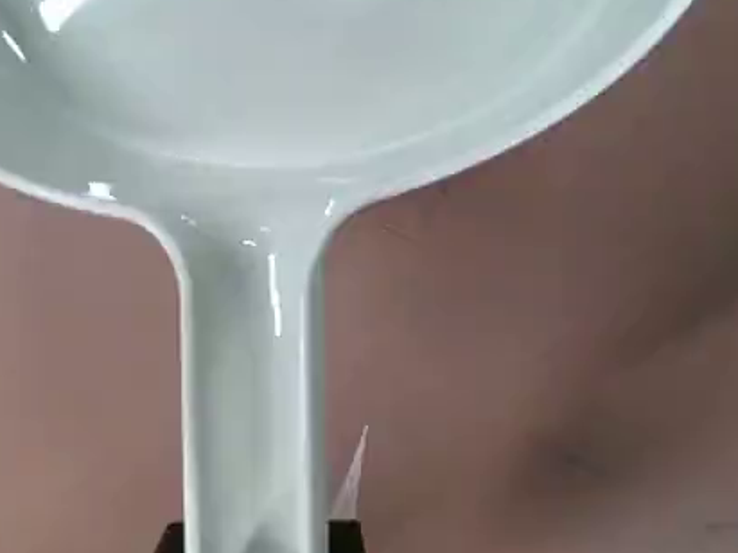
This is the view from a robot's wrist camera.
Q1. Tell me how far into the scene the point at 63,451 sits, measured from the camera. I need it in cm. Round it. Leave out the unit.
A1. 33

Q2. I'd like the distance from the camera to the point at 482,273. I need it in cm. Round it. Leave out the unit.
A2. 30

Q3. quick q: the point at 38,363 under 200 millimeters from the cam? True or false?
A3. false

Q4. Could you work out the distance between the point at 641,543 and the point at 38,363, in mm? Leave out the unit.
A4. 292

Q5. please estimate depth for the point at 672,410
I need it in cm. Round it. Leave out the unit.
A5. 30

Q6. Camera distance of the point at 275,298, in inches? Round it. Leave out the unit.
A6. 6

